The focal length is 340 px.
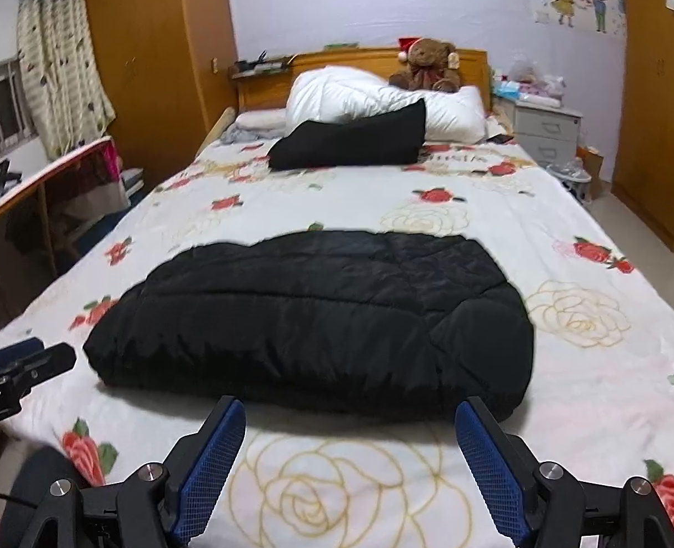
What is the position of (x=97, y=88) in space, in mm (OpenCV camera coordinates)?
(-1372, -1121, 1390)

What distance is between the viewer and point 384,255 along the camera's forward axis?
0.36 metres

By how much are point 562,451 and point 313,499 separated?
21.5cm

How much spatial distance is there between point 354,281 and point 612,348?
0.35 m

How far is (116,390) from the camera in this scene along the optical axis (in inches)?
13.16

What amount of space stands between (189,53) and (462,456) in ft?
6.14

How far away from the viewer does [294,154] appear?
3.644 feet

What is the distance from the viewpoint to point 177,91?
4.772 feet

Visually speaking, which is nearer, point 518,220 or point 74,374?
point 74,374

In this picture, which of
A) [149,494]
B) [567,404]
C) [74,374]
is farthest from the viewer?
[74,374]

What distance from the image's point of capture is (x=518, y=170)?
98.5cm

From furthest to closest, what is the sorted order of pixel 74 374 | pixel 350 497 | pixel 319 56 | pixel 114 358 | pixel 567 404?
pixel 319 56, pixel 74 374, pixel 114 358, pixel 567 404, pixel 350 497

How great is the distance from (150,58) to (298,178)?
4.104 ft

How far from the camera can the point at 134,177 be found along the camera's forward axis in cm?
154.1

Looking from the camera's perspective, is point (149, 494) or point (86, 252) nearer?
point (149, 494)

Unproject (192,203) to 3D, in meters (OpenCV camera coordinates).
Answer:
(-0.462, -0.236, 1.015)

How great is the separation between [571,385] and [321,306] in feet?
0.91

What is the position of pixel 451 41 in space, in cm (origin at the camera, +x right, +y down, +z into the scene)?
(63.1, -136.2, 155.7)

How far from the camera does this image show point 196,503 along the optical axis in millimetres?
69

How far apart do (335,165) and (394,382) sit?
96.4 cm

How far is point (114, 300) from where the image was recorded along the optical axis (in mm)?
604

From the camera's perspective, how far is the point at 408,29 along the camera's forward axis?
156.7cm
